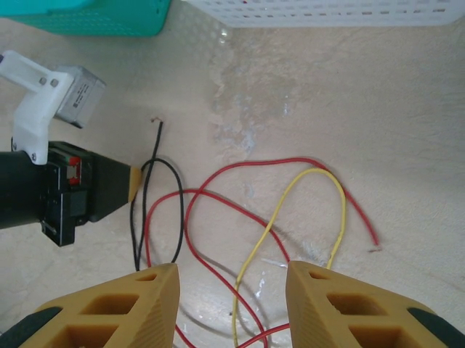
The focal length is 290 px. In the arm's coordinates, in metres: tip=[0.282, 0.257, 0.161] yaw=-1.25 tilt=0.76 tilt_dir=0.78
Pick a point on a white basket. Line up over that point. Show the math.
White basket: at (237, 14)
Where the gripper would land: (307, 249)
Gap right in the image ≈ -0.038 m
Gap up in the image ≈ 0.190 m
Image right, in the arm's axes = (cos(yaw), sin(yaw)) = (cos(-1.25), sin(-1.25)) = (0.315, -0.949)
Image up, in the arm's axes = (-sin(yaw), cos(yaw)) = (0.949, 0.315)
Move = gap right × image right + gap up × image up = -0.038 × (0.315, -0.949) + 0.190 × (0.949, 0.315) = (0.168, 0.096) m
Target = tip + move = (0.282, 0.257) + (0.168, 0.096) = (0.450, 0.353) m
Length of the move = √(0.168² + 0.096²) = 0.193 m
Lined up already (within 0.02 m)? 0.193 ≥ 0.02, so no
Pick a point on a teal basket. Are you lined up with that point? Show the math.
Teal basket: at (96, 16)
Where the gripper would land: (307, 249)
Gap right in the image ≈ -0.174 m
Gap up in the image ≈ 0.215 m
Image right, in the arm's axes = (cos(yaw), sin(yaw)) = (cos(-1.25), sin(-1.25)) = (0.315, -0.949)
Image up, in the arm's axes = (-sin(yaw), cos(yaw)) = (0.949, 0.315)
Move = gap right × image right + gap up × image up = -0.174 × (0.315, -0.949) + 0.215 × (0.949, 0.315) = (0.149, 0.233) m
Target = tip + move = (0.282, 0.257) + (0.149, 0.233) = (0.431, 0.490) m
Length of the move = √(0.149² + 0.233²) = 0.277 m
Lined up (within 0.02 m)? 0.277 ≥ 0.02, so no
